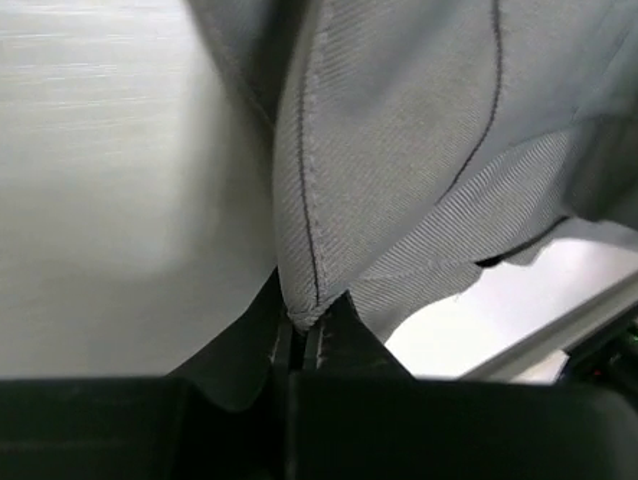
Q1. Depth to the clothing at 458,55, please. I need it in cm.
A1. 14.8 cm

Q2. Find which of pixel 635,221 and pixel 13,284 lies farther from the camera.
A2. Pixel 635,221

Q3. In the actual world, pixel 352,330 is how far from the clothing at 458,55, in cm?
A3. 8.7 cm

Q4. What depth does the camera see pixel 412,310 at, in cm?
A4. 20.7 cm

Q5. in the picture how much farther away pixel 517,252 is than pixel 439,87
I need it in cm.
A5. 8.2 cm

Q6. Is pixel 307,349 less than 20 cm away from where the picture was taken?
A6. Yes

